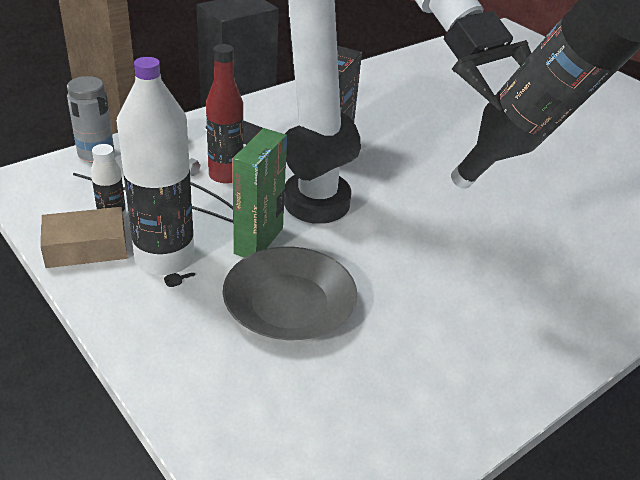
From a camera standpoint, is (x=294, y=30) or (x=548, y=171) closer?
(x=294, y=30)

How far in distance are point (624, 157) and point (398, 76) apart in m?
0.497

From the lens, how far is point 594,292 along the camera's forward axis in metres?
1.075

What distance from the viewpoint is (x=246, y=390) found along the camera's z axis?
35.14 inches

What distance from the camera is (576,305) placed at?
41.36 inches

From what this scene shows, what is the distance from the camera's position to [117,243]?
103.9 cm

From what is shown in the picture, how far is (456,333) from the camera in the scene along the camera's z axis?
0.991m

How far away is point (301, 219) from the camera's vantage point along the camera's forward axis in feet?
3.786

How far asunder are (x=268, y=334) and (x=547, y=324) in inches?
15.59

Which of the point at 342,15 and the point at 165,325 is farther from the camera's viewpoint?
the point at 342,15

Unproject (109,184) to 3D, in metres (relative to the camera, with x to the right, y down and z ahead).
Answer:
(-0.314, -0.083, 1.076)

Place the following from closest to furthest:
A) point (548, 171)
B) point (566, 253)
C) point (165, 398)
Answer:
point (165, 398), point (566, 253), point (548, 171)

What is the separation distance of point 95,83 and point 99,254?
31.3 centimetres

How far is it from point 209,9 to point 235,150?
1710mm

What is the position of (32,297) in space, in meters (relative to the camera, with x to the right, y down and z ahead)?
(-0.850, 0.170, 2.132)

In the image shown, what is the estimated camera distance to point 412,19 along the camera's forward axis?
392.3cm

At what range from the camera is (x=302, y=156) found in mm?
1094
